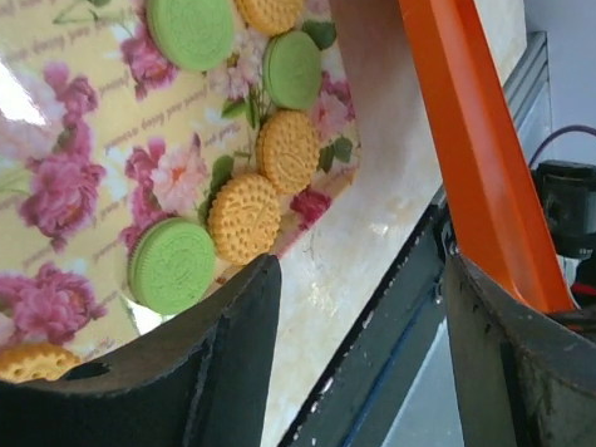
Operator: Was the camera aimed too far left to have the tray seen at [21, 138] centred?
Robot: No
Operator: Would the tray seen at [21, 138] sit on the left once the photo is rotated through 180 degrees?
Robot: No
